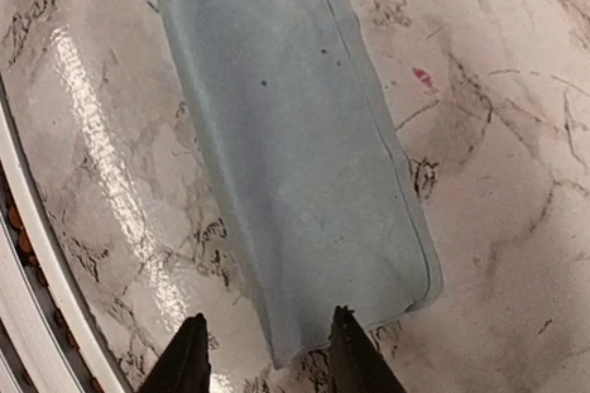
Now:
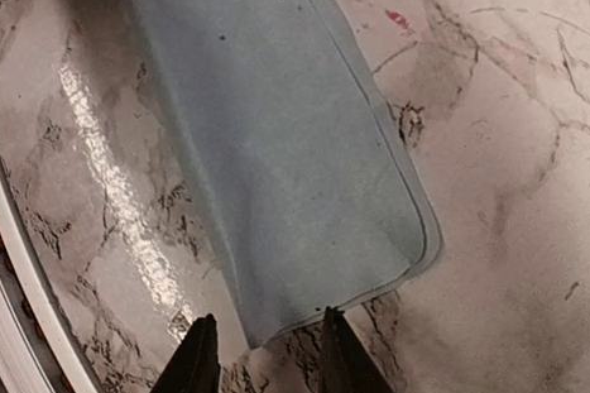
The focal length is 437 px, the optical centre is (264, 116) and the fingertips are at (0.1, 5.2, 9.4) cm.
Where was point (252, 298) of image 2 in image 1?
[277, 323]
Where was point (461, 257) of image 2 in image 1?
[456, 295]
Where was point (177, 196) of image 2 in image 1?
[212, 232]
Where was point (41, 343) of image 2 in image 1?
[72, 350]
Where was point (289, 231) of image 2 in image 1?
[313, 268]
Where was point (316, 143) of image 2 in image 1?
[342, 193]
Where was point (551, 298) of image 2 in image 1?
[527, 332]
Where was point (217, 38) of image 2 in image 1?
[259, 83]
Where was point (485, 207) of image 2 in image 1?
[481, 254]
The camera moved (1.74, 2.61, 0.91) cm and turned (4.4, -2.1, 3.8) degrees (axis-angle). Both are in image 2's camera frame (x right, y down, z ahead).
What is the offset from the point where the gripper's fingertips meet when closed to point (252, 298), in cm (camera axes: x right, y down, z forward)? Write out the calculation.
Same point in image 1: (277, 323)
Lens distortion: too large to triangulate
Estimated depth ≈ 12.2 cm
Right of the camera ≈ -0.4 cm
Down from the camera ≈ 5.4 cm
Offset = (right, down, depth) − fingertips = (-0.4, 5.4, 12.2) − (0.1, 5.2, 9.4) = (-0.5, 0.2, 2.8) cm
Is that point where the fingertips would close? no
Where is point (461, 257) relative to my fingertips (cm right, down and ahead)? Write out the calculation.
Same point in image 1: (456, 295)
Lens distortion: too large to triangulate
Estimated depth ≈ 12.1 cm
Right of the camera ≈ 6.1 cm
Down from the camera ≈ 4.4 cm
Offset = (right, down, depth) − fingertips = (6.1, 4.4, 12.1) − (0.1, 5.2, 9.4) = (6.0, -0.8, 2.7) cm
Is that point where the fingertips would close? no
